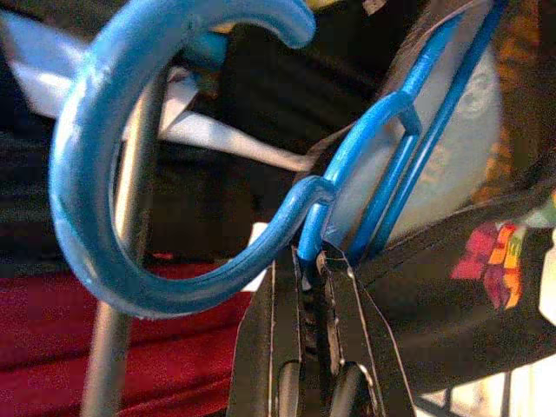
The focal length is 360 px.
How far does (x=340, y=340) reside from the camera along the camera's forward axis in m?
0.070

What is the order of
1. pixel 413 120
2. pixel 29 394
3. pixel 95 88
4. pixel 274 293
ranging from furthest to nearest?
pixel 29 394 → pixel 413 120 → pixel 274 293 → pixel 95 88

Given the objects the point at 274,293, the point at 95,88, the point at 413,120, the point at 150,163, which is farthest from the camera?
the point at 150,163

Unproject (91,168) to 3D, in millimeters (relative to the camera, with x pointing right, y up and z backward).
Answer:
(-29, 6, -54)

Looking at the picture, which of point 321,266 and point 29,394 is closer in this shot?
point 321,266

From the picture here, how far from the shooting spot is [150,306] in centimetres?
6.2

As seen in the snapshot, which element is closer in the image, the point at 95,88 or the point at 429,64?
the point at 95,88

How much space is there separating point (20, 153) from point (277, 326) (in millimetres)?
234

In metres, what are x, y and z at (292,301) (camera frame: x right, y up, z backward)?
(0.003, -0.021, -0.077)

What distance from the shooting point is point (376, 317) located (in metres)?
0.076

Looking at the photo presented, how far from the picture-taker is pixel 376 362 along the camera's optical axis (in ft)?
0.219

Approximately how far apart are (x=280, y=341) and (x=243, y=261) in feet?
0.058

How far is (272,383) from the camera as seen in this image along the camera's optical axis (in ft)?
0.207

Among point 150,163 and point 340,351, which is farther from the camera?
point 150,163

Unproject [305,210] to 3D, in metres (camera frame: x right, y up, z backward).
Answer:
(0.006, -0.001, -0.085)

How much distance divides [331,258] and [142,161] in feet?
0.461

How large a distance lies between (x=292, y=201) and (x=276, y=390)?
4.0 cm

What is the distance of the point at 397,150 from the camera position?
0.134 meters

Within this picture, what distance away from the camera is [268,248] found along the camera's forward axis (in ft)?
0.260

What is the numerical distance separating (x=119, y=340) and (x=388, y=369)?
0.178 meters

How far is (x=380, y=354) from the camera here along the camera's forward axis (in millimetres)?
68

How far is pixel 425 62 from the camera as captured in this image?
119 mm

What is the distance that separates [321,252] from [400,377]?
0.115ft
